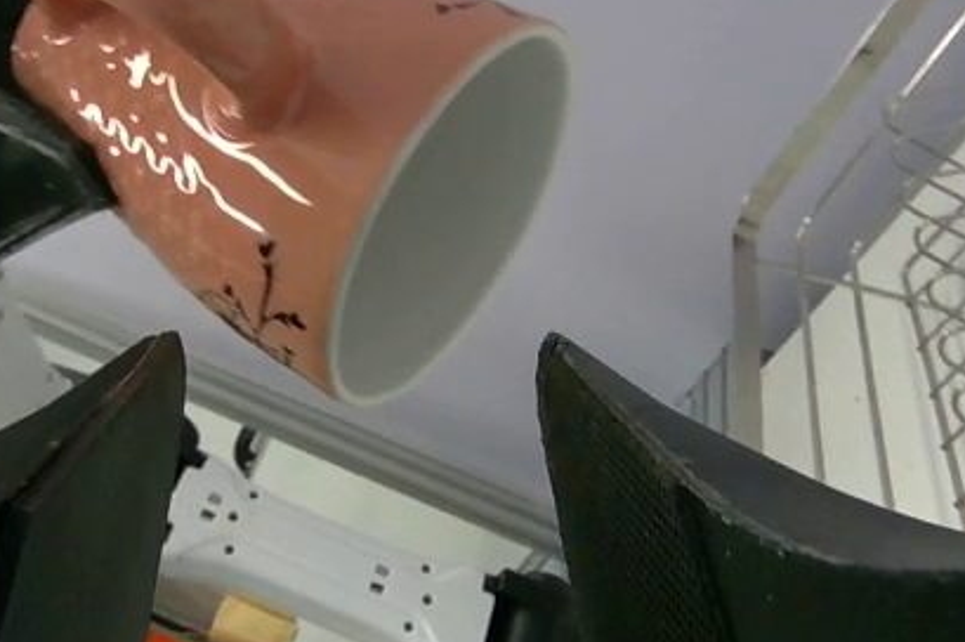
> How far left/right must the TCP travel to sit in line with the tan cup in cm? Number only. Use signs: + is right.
-0.5
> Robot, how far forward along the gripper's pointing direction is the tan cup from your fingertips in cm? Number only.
1.9
